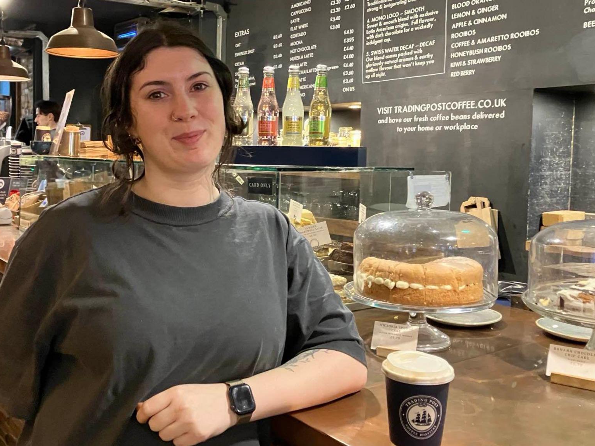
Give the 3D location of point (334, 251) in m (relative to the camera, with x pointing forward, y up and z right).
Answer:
(2.05, -0.10, 0.12)

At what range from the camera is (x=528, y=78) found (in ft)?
12.1

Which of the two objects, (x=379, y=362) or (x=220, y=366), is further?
(x=379, y=362)

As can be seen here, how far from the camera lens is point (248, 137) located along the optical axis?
8.29 feet

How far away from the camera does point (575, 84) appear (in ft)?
11.4

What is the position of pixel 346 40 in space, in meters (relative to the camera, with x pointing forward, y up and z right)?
(4.84, 1.45, 0.38)

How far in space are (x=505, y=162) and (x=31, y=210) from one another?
2814 millimetres

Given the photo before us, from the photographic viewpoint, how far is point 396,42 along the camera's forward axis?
4.45 metres

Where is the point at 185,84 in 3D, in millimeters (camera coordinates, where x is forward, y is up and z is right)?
(1250, 288, -233)

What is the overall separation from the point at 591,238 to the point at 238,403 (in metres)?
1.08

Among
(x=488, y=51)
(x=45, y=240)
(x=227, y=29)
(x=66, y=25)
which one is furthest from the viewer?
(x=66, y=25)

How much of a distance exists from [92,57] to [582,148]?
310 centimetres

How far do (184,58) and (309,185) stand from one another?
0.72 m

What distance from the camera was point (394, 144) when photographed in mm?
4524

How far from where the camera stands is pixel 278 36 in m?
5.51

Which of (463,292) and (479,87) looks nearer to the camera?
(463,292)

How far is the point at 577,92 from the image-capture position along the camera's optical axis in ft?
12.2

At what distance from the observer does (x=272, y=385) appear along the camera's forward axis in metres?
1.16

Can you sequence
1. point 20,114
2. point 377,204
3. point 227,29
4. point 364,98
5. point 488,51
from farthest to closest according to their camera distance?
point 20,114, point 227,29, point 364,98, point 488,51, point 377,204

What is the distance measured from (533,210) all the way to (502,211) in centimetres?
19

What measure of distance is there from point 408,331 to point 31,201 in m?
2.39

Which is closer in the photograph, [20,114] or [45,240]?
[45,240]

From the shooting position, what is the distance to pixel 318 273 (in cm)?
140
